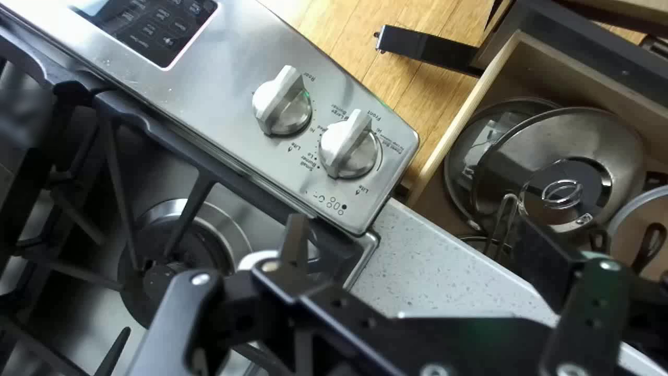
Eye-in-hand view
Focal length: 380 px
camera to the lidded pot at (x=564, y=141) longer than camera to the spot at (x=395, y=271)?
yes
Guess how far the spot at (x=238, y=260) is from the lens. (Unit: millimeters) Roughly is fine.
393 mm
For this image, determine the depth of the spot at (x=75, y=186). (Unit: millimeters) Roughly is fine.
379 mm
